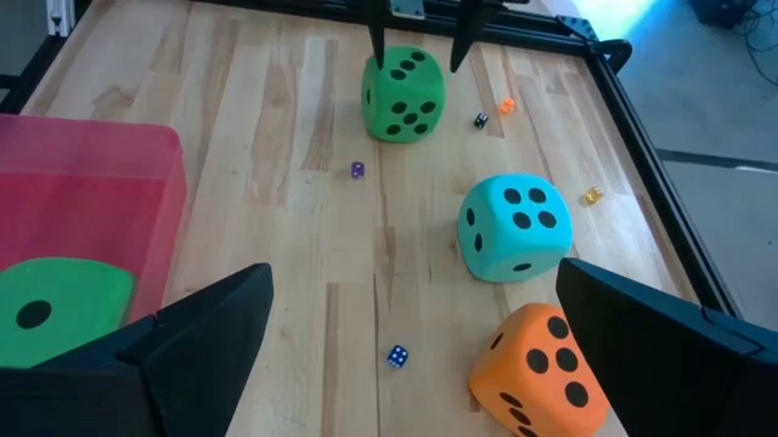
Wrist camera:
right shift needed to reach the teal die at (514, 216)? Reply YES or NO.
YES.
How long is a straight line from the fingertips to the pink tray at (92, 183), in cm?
Close to 39.1 cm.
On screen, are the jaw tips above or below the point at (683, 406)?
The jaw tips appear above the point at (683, 406) in the image.
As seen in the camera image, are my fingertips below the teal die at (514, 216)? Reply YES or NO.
YES.
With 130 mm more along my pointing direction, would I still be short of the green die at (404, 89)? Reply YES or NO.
YES.
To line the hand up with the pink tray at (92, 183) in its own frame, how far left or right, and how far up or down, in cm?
Go 28.8 cm left and 4.5 cm down.
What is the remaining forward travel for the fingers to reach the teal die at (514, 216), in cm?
22.6 cm in the pointing direction.
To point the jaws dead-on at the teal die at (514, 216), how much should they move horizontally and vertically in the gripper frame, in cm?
You'd move 9.9 cm right and 6.5 cm down.
